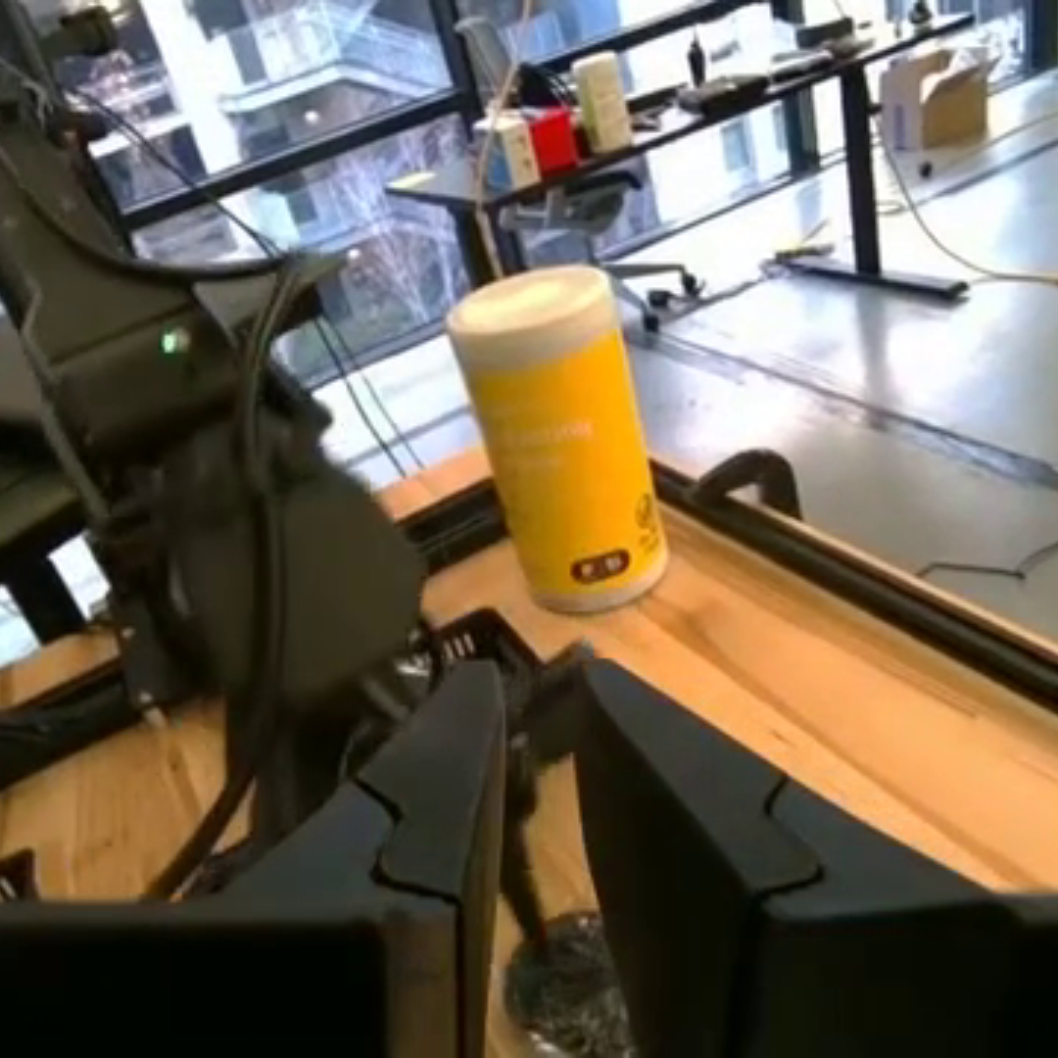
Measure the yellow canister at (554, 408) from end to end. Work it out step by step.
Actual size ≈ 22.8 cm
Opposite edges: (521, 274), (604, 607)
Size in the image = √((604 - 521)² + (607 - 274)²) = 343 px
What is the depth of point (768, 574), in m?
0.64
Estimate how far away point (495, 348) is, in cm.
57.2
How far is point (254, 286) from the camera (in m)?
0.35
